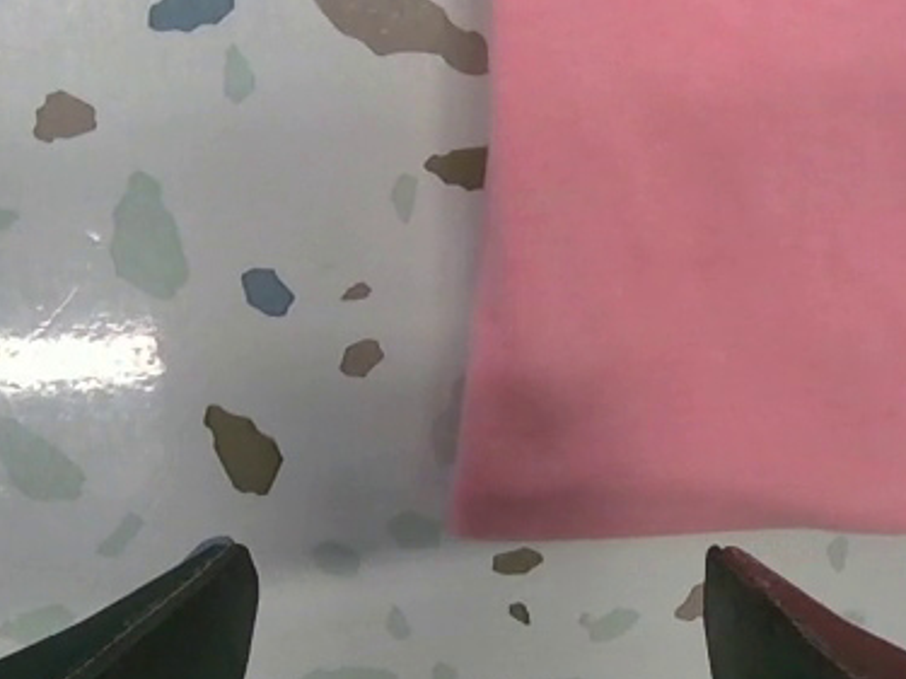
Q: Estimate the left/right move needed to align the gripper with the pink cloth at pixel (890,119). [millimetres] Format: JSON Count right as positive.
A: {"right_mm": 78}
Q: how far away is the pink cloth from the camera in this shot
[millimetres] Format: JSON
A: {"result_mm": 179}
